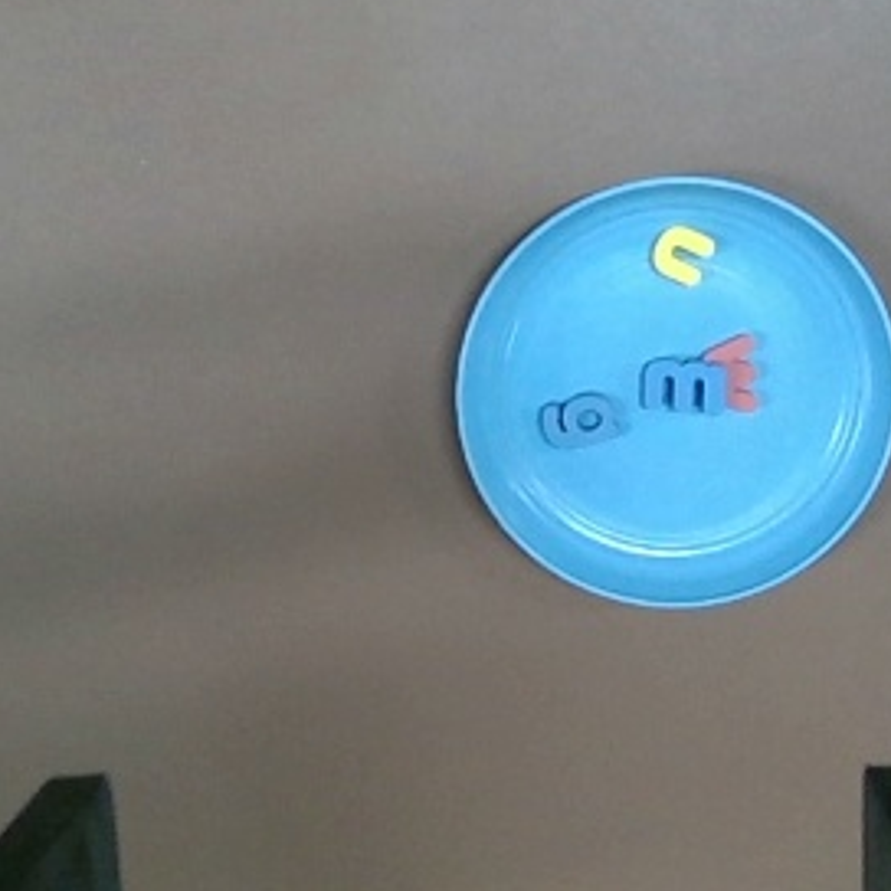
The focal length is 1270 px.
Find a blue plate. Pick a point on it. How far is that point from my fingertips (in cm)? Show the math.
Where the fingertips would meet: at (493, 787), depth ≈ 16.4 cm
Blue plate: at (676, 388), depth ≈ 58.3 cm
Forward = object depth - fingertip depth = 58.3 - 16.4 = 41.9 cm
Right of the fingertips ≈ 5.7 cm
Down from the fingertips ≈ -3.1 cm
Distance = √(forward² + right² + down²) = √(41.9² + 5.7² + (-3.1)²) = 42.4 cm
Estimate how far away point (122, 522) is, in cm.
59.8
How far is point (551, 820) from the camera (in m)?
0.629
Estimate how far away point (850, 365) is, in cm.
57.8
